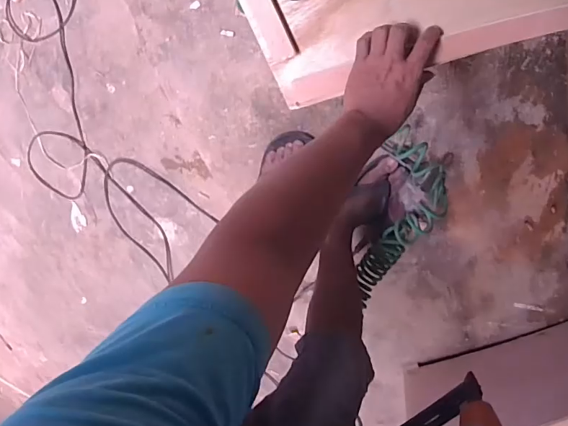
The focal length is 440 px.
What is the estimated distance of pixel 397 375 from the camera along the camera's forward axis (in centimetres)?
128.7

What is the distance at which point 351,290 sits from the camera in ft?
2.619

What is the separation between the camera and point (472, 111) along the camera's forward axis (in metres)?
0.849

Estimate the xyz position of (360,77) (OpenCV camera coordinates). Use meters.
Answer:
(0.090, -0.158, 0.499)

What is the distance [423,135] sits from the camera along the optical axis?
0.891m

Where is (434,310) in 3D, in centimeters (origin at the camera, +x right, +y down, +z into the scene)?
(41.2, 27.1, 115.2)

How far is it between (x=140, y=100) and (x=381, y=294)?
775mm

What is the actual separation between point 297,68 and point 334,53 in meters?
0.052

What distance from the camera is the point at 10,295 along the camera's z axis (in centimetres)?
148.4

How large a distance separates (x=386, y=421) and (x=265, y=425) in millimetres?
983

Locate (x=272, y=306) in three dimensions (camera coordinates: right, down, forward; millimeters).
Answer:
(-8, 64, 301)

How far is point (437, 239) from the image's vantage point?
40.15 inches

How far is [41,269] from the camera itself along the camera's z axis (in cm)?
135.9

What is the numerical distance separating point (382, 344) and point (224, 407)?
1.111 metres

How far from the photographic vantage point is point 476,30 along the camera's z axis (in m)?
0.471

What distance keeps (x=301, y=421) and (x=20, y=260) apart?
120.7 centimetres

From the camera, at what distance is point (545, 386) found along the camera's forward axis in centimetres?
121.3

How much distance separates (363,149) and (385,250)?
0.508 m
